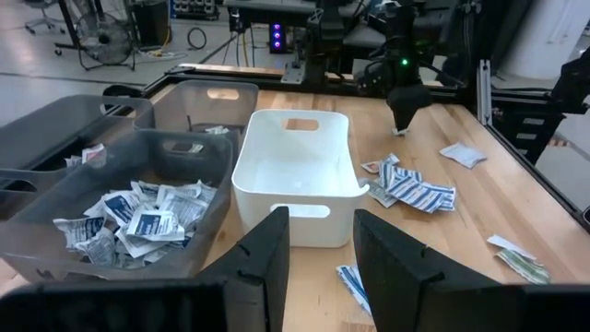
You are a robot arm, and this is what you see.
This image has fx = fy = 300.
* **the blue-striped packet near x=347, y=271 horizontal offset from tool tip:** right 0.037 m
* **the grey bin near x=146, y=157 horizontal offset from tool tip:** left 0.203 m
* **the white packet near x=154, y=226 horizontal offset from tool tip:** left 0.144 m
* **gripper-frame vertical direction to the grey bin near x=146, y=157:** down
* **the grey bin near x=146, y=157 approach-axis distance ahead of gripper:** 0.262 m
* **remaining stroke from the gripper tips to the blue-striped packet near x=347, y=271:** 0.138 m
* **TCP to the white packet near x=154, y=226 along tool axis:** 0.144 m
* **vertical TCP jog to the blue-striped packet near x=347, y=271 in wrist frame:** down 0.134 m
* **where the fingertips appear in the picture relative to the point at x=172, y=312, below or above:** above
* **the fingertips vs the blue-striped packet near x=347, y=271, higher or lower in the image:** higher
